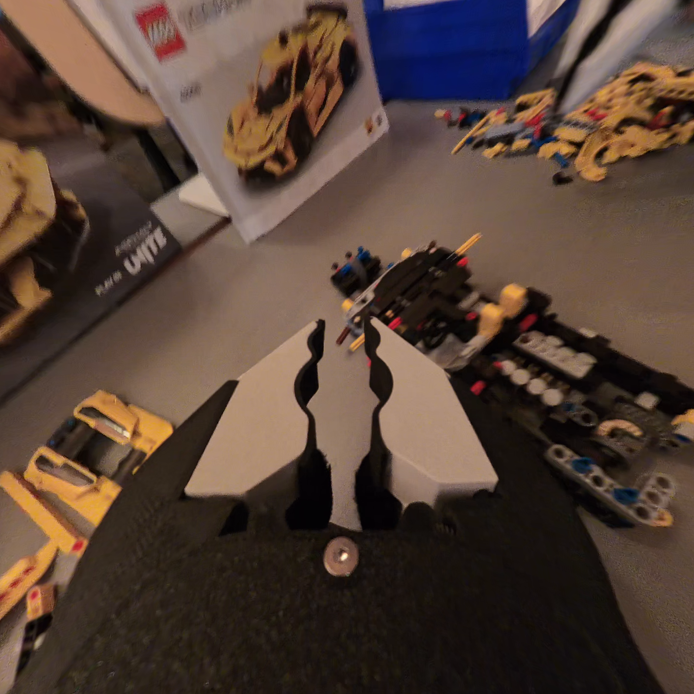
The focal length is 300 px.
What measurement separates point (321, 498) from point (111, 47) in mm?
375

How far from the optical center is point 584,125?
0.287 m

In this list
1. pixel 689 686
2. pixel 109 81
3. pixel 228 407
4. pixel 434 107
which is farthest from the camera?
pixel 434 107

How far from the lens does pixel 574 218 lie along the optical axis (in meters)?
0.254

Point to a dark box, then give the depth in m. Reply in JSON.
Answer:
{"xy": [89, 270], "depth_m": 0.293}

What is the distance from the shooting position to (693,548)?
13.0cm

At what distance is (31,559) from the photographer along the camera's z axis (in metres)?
0.183

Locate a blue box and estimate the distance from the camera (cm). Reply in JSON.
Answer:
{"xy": [454, 51], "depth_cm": 38.2}

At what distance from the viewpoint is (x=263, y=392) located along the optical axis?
0.294 ft

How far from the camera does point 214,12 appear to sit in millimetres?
235

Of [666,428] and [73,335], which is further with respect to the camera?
[73,335]

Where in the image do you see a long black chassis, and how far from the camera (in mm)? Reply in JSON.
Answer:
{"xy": [427, 290], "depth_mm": 191}

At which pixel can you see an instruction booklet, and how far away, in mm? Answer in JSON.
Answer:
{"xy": [281, 109], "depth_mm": 303}

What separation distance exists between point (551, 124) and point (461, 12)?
0.591 ft

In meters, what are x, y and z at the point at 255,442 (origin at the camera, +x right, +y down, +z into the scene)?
(-0.023, 0.024, 0.074)

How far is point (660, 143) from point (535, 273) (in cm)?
18.2

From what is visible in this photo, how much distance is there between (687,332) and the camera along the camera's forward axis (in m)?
0.182

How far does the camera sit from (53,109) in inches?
9.56

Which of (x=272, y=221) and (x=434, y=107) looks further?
(x=434, y=107)

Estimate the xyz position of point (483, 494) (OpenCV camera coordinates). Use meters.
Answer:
(0.029, 0.031, 0.063)

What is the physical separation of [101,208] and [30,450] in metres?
0.221
